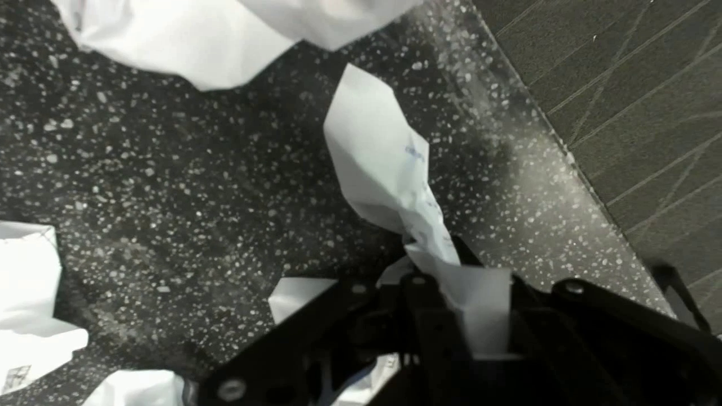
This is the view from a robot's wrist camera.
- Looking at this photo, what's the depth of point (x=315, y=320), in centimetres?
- 10.4 centimetres
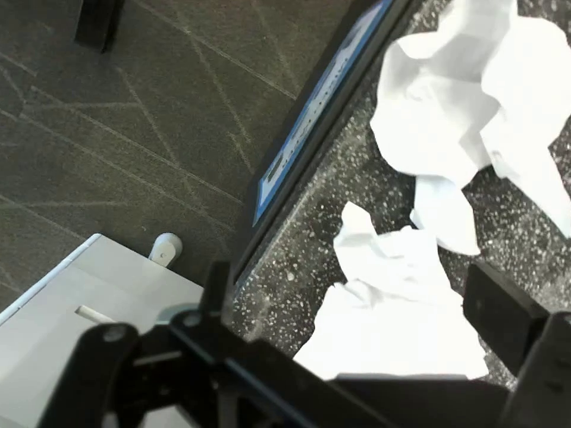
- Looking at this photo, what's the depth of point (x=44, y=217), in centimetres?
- 116.6 centimetres
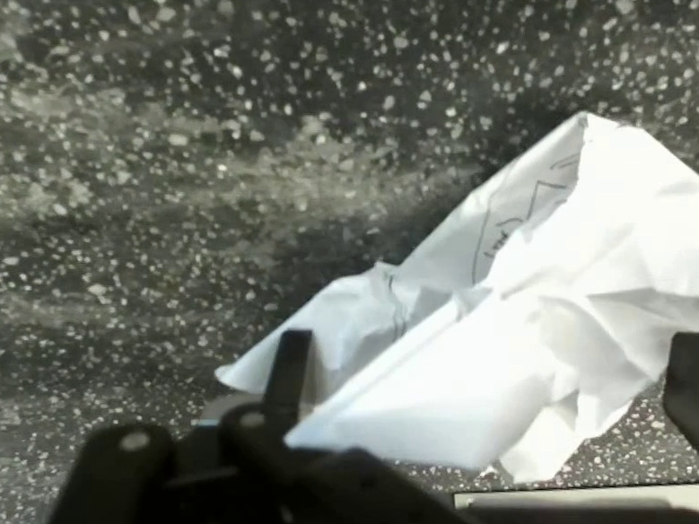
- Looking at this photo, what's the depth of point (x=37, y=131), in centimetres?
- 15.4 centimetres
